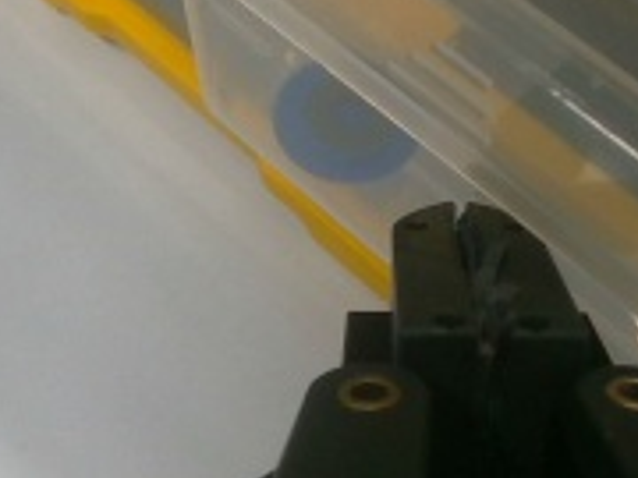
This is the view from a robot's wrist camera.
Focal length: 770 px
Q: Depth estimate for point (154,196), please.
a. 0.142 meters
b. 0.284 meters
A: b. 0.284 meters
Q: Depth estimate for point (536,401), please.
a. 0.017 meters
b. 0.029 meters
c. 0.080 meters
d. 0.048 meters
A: c. 0.080 meters
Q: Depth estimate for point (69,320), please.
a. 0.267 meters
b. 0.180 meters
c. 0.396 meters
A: a. 0.267 meters
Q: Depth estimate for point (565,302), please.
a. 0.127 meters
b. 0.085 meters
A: b. 0.085 meters
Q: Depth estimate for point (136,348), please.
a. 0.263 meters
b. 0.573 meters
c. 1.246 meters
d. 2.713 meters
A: a. 0.263 meters
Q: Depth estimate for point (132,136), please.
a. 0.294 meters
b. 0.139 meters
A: a. 0.294 meters
